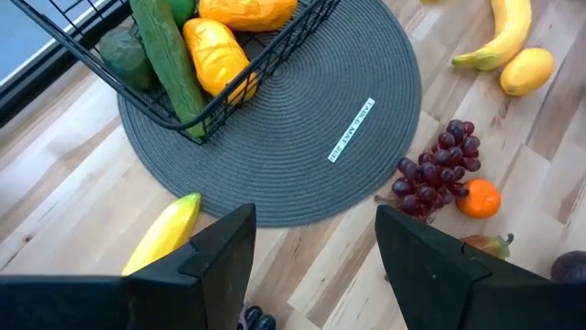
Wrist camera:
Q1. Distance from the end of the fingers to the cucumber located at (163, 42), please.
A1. ~0.280 metres

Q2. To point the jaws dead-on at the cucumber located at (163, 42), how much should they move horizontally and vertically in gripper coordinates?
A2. 0.145 metres left / 0.073 metres up

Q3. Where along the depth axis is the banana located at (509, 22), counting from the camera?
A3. ~0.377 metres

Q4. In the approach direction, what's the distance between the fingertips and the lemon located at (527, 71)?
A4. ~0.276 metres

